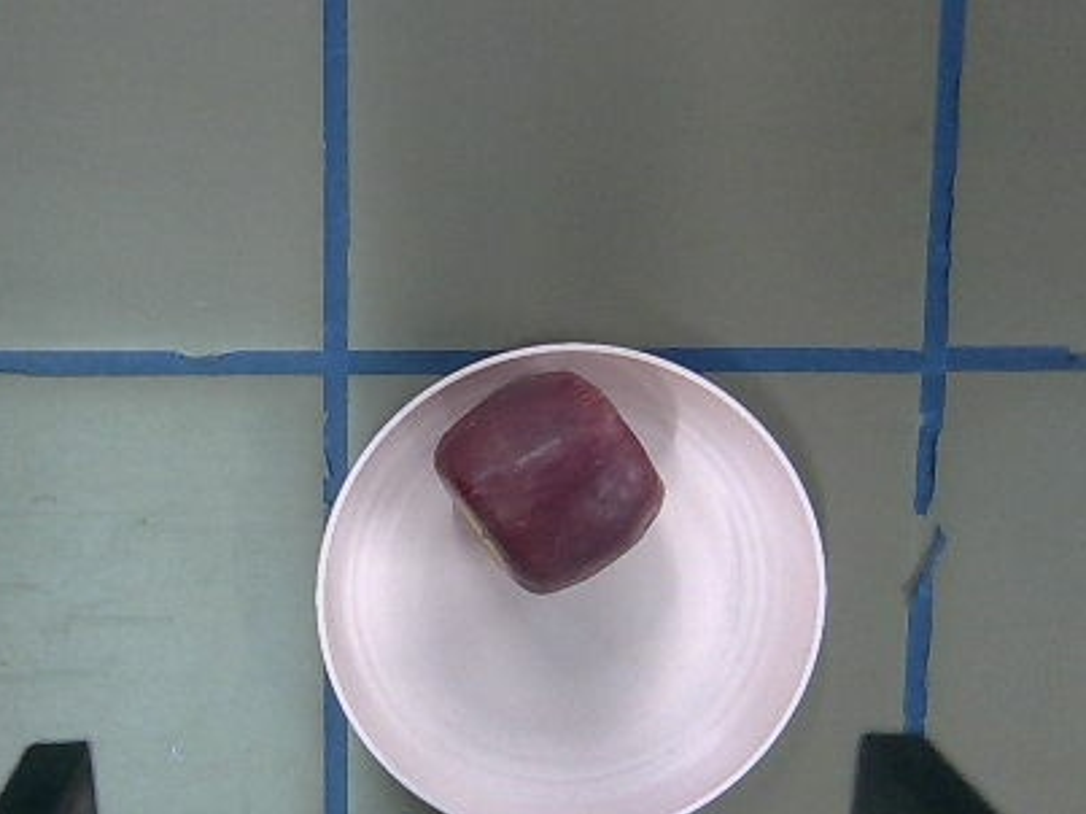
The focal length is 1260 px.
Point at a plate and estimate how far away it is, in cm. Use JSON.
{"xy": [588, 712], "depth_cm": 51.6}
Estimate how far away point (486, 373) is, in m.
0.48
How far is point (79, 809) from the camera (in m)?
0.14
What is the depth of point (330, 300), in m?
0.50
